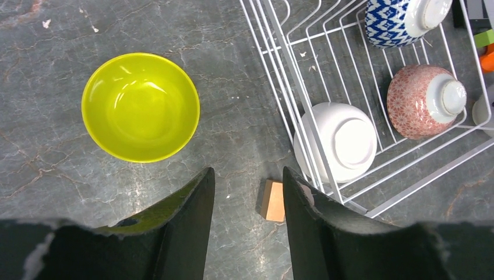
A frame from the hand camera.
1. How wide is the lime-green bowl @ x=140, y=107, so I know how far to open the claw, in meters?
0.112 meters
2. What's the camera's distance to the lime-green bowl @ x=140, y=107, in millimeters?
Roughly 295 millimeters.
